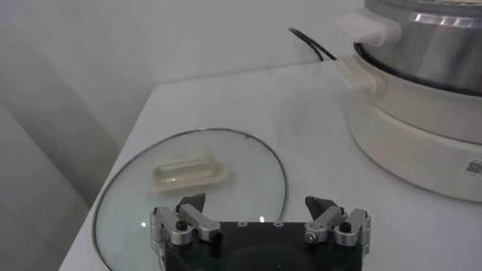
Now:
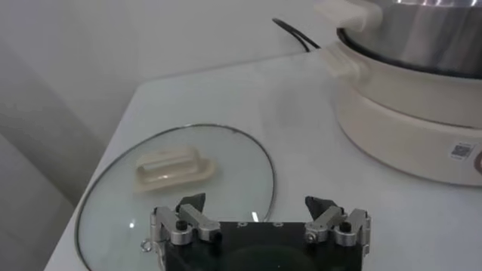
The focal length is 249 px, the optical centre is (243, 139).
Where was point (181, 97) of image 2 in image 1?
[196, 101]
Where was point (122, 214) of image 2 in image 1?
[136, 214]
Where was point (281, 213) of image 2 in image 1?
[290, 217]
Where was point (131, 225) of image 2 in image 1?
[143, 224]
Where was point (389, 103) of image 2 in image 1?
[403, 116]
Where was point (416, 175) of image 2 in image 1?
[428, 189]
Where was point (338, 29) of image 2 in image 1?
[356, 44]
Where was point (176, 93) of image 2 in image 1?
[191, 97]
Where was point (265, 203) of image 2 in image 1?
[276, 208]
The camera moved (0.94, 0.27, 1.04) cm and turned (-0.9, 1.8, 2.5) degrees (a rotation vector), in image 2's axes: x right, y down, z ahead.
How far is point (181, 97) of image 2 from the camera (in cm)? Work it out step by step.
Same point in image 1: (196, 101)
Lens distortion: small
With the camera's turn undone = (196, 101) rotated by (0.9, -1.8, -2.5) degrees = (186, 99)
Disparity in x = 186 - 181 = 5 px, too small to triangulate
Depth by eye ≈ 57.4 cm
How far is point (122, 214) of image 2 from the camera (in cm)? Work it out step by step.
Same point in image 1: (136, 214)
Lens distortion: small
With the camera's turn undone = (136, 214) rotated by (0.9, -1.8, -2.5) degrees = (130, 216)
Disparity in x = 130 - 122 = 8 px, too small to triangulate
Depth by eye ≈ 34.3 cm
